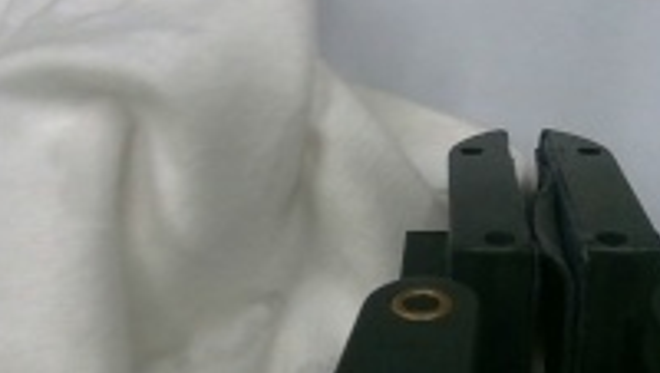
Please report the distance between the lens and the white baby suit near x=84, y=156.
about 9.8 cm
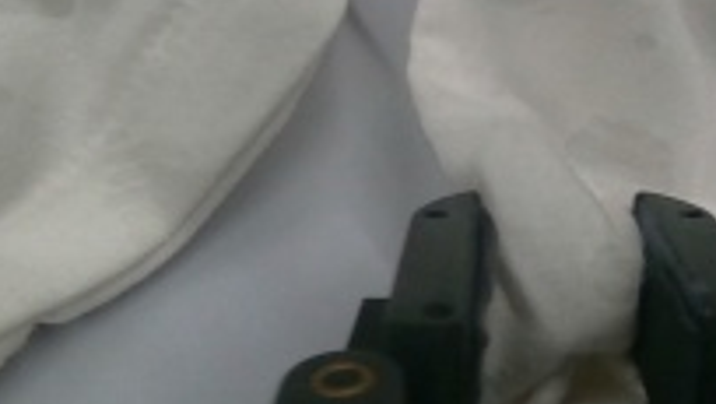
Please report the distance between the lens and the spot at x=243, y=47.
about 10.2 cm
